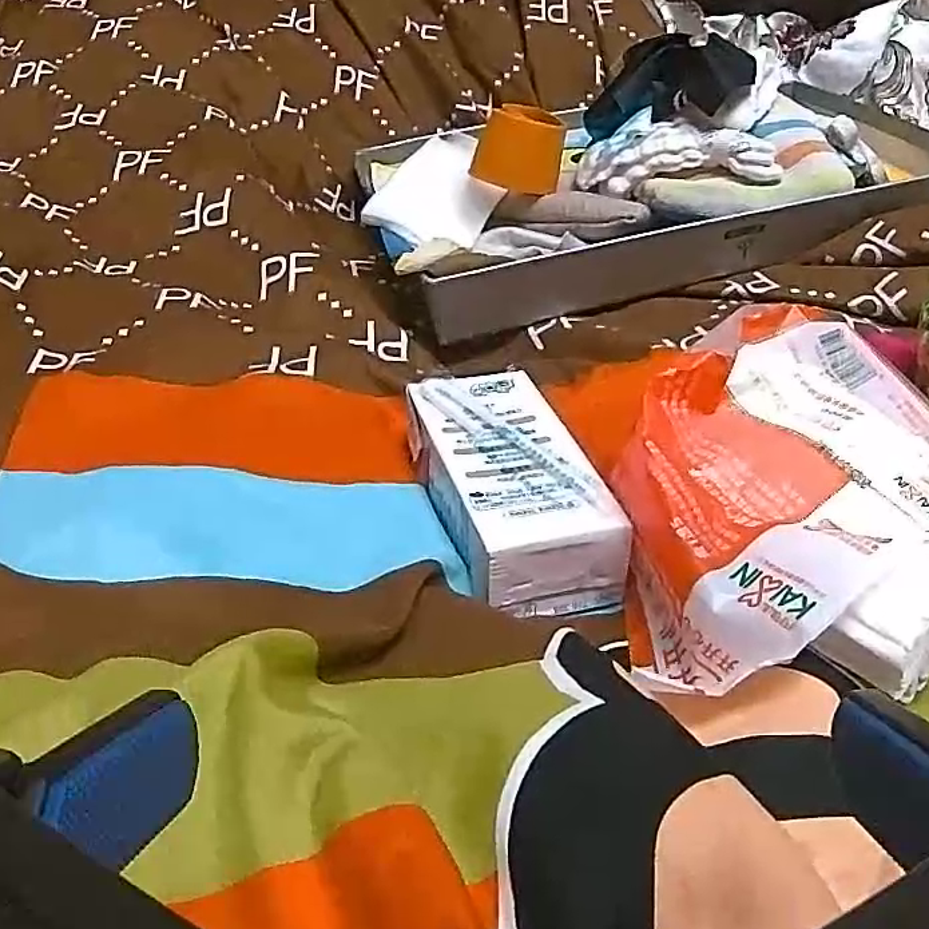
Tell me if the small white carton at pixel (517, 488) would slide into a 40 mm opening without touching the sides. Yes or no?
no
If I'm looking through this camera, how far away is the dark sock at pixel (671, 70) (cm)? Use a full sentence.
The dark sock at pixel (671, 70) is at a depth of 54.5 cm.
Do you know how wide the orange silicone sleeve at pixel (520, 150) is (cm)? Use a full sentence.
The orange silicone sleeve at pixel (520, 150) is roughly 4.8 cm across.
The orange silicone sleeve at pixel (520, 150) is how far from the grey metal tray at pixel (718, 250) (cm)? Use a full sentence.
The straight-line distance between the grey metal tray at pixel (718, 250) and the orange silicone sleeve at pixel (520, 150) is 12.3 cm.
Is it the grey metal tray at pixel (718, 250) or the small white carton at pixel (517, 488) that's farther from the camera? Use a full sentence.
Of the grey metal tray at pixel (718, 250) and the small white carton at pixel (517, 488), the one farther from the camera is the grey metal tray.
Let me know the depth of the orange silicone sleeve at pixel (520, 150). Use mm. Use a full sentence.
Looking through the camera, the orange silicone sleeve at pixel (520, 150) is about 538 mm away.
